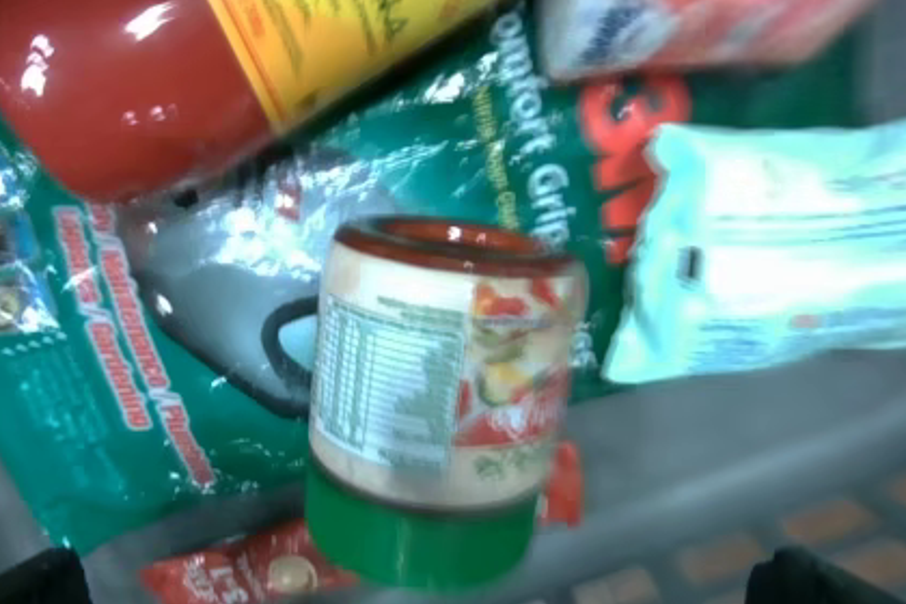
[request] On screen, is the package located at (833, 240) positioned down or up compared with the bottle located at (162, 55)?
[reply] down
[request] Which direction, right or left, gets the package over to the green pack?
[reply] left
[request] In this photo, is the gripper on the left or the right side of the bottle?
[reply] right
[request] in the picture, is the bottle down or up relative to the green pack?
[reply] up
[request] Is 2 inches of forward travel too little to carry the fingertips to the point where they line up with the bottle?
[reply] yes
